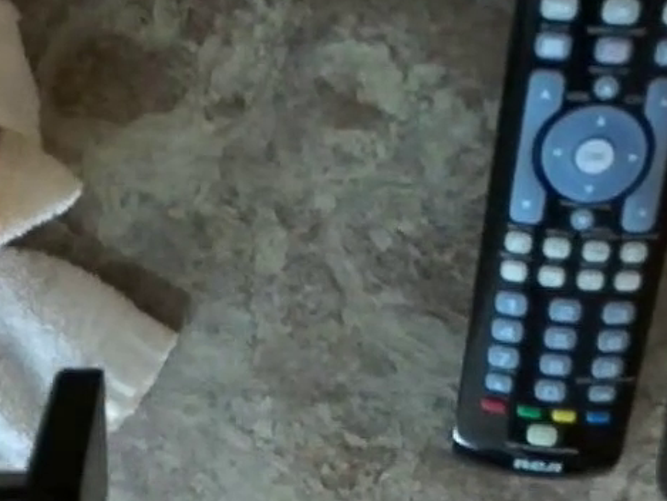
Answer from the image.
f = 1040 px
Query: To pick up the large round button @ (x=596, y=145), how wide is it across? Report lengths in cm.
Result: 2.6 cm.
Query: what is distance of the large round button @ (x=596, y=145) to the camera
Report lengths in cm.
Result: 26.0 cm.
